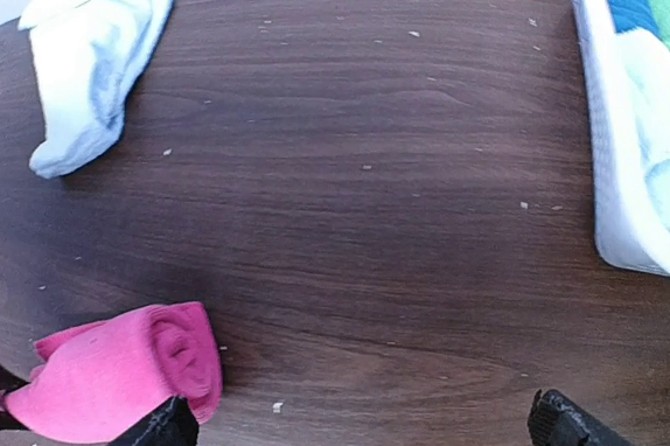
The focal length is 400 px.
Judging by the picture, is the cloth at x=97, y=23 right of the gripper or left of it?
left

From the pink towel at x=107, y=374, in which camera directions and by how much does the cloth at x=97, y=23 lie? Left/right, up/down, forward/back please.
left 14.3 cm, then up 27.0 cm, then forward 15.5 cm

